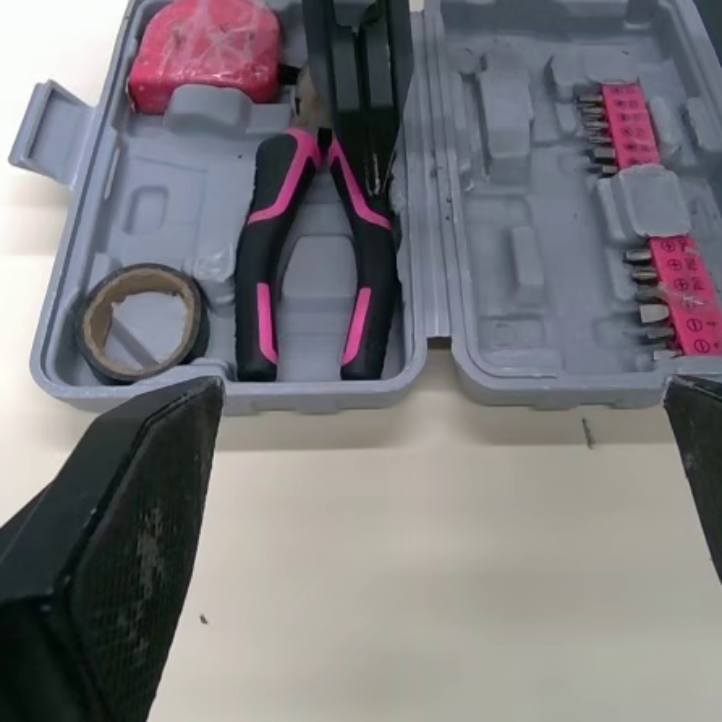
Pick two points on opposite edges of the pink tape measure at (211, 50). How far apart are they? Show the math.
Physical size ≈ 6.0 cm
Edge pixels: (134, 58), (282, 43)
Size in the image = √((282 - 134)² + (58 - 43)²) = 149 px
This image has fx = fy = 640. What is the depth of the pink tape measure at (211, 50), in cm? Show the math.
Depth = focal length × physical size / size in the image = 640 × 6.0 / 149 = 25.8 cm
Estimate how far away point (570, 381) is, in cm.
18.7
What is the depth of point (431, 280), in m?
0.207
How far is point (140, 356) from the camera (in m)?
0.204
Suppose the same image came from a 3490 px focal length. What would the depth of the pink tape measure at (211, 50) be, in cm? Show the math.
Depth = focal length × physical size / size in the image = 3490 × 6.0 / 149 = 140.5 cm
